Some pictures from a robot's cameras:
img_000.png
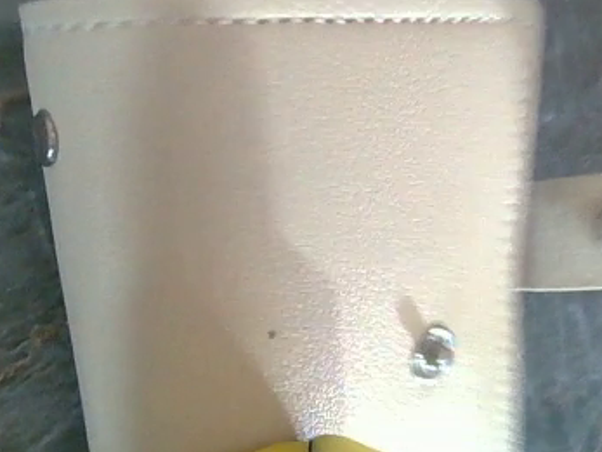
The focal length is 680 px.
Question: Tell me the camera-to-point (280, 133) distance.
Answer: 83 millimetres

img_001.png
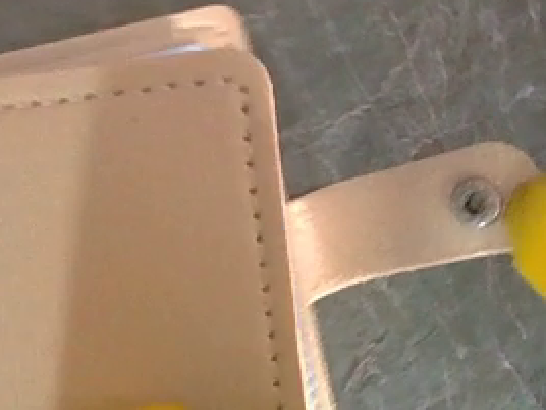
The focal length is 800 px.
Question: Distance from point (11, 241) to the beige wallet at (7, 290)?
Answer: 6 millimetres

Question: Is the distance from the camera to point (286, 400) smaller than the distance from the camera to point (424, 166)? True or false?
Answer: True

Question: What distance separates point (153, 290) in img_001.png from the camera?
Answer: 92 millimetres

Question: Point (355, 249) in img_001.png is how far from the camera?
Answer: 165 millimetres

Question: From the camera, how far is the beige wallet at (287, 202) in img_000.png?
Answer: 85 millimetres

